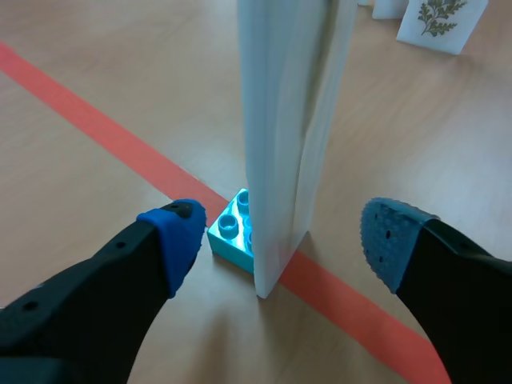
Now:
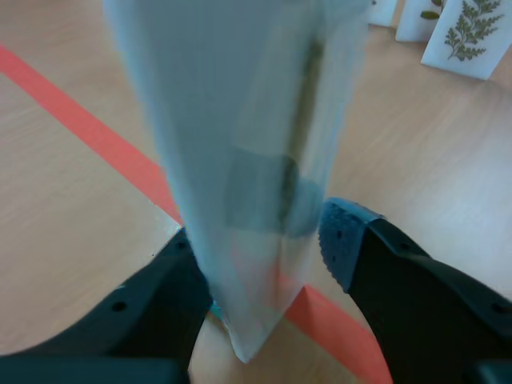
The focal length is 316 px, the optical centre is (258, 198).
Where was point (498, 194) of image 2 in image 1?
[468, 158]
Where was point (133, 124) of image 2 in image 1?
[115, 102]
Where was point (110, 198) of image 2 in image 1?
[95, 172]
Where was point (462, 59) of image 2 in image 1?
[434, 34]
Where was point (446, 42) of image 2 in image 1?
[419, 17]
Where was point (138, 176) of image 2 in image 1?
[123, 151]
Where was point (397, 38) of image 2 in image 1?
[374, 16]
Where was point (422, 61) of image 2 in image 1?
[398, 37]
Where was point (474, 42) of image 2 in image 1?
[445, 16]
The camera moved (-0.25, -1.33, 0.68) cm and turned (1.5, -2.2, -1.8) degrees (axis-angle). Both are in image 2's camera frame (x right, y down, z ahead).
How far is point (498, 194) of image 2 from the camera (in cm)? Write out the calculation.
Match in image 1: (468, 158)
Lens distortion: small
With the camera's turn undone = (468, 158) rotated by (-1.5, 2.2, 1.8) degrees = (486, 172)
Shift in y = 172 - 194 = -22 px
Pixels from centre = 172 - 198 = -26 px
Depth = (focal length · move down - pixels from centre · move ahead) / shift = (316 · (-1.33) - (-26) · 0.68) / (-22) = (-420.28 - (-17.68)) / (-22) = -402.6 / (-22) = 18.3 cm
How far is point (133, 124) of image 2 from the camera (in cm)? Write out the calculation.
Match in image 1: (115, 102)
Lens distortion: small
With the camera's turn undone = (115, 102) rotated by (-1.5, 2.2, 1.8) degrees = (133, 108)
Shift in y = 108 - 124 = -16 px
Pixels from centre = 108 - 198 = -90 px
Depth = (focal length · move down - pixels from centre · move ahead) / shift = (316 · (-1.33) - (-90) · 0.68) / (-16) = (-420.28 - (-61.2)) / (-16) = -359.08 / (-16) = 22.4 cm
